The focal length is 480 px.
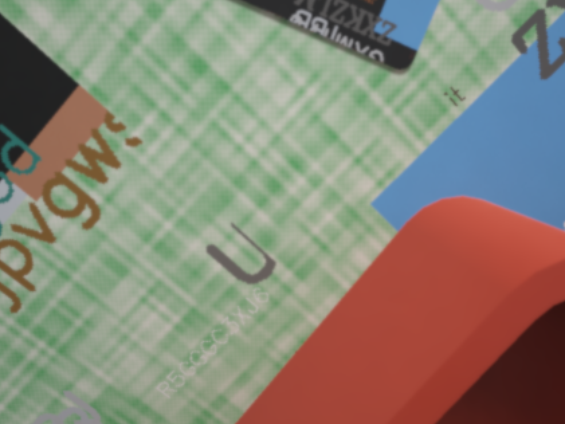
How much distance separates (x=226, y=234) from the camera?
0.13 meters

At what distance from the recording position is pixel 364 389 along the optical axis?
3.77 inches

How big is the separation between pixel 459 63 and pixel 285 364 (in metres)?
0.10

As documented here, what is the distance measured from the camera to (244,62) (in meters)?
0.12

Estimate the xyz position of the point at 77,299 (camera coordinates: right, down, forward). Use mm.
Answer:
(-58, 25, 133)

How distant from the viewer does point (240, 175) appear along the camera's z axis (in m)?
0.13

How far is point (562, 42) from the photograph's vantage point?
0.13 meters

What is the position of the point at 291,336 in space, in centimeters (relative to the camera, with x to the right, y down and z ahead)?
(0.3, 3.7, 13.9)

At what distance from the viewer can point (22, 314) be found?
13.3 centimetres

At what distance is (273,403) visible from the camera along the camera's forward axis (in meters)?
0.13

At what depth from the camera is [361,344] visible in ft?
0.36

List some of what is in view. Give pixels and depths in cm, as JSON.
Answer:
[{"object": "bin", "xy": [533, 393], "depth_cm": 14.4}]
